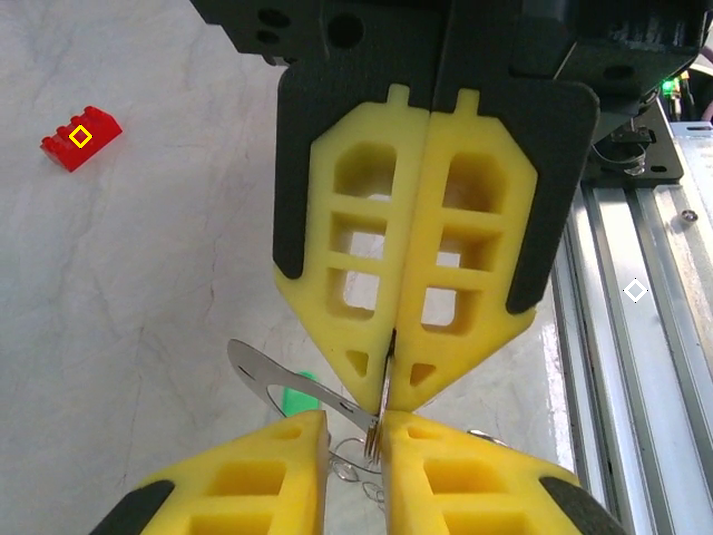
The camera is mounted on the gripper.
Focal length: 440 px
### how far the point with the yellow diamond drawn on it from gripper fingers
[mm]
431

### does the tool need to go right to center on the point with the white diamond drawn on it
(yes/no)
yes

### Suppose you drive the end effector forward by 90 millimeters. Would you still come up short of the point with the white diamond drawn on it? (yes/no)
yes

